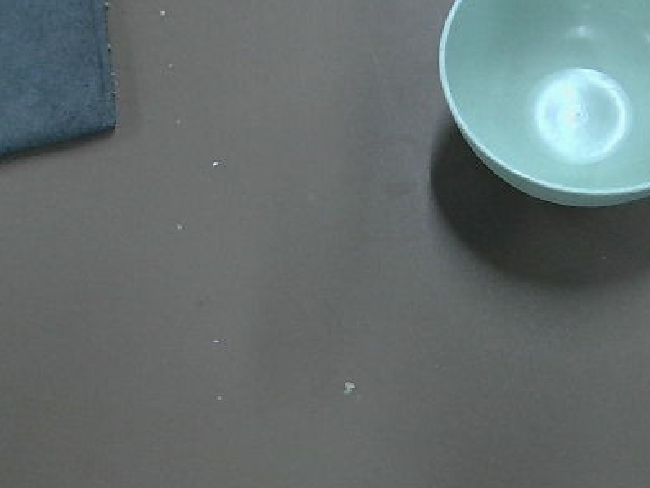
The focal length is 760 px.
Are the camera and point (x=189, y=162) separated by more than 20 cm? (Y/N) Y
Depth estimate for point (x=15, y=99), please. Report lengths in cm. 43 cm
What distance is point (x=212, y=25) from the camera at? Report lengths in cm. 43 cm
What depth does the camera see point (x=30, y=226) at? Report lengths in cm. 41 cm
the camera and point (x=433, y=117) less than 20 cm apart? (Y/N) N
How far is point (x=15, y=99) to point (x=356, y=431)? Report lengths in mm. 257 mm
